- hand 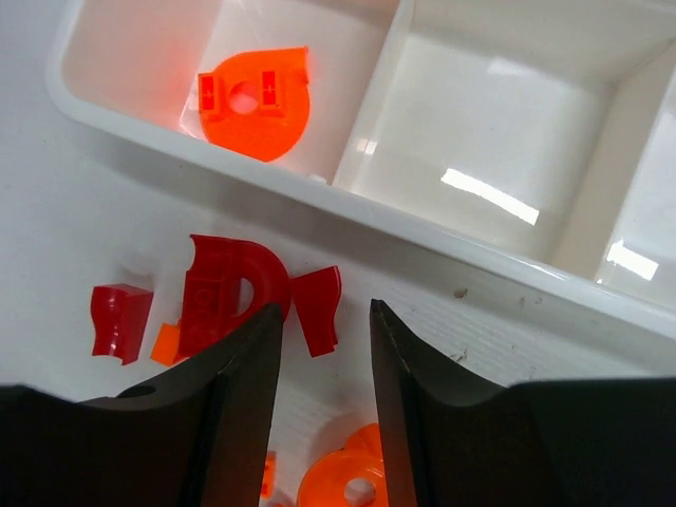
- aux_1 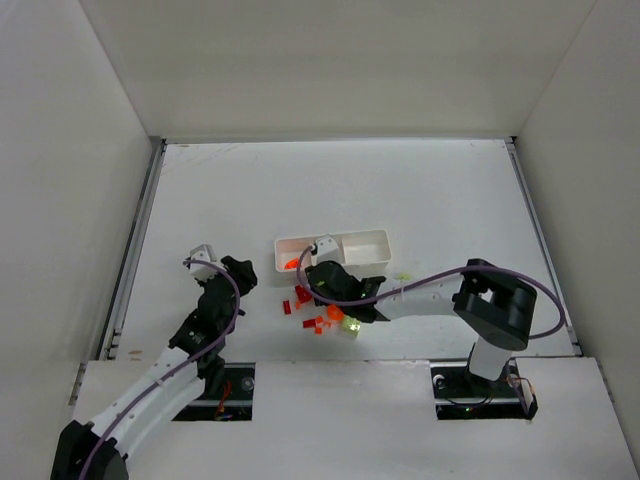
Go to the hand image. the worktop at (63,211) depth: 18.7 cm
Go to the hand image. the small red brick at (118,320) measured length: 3.1 cm
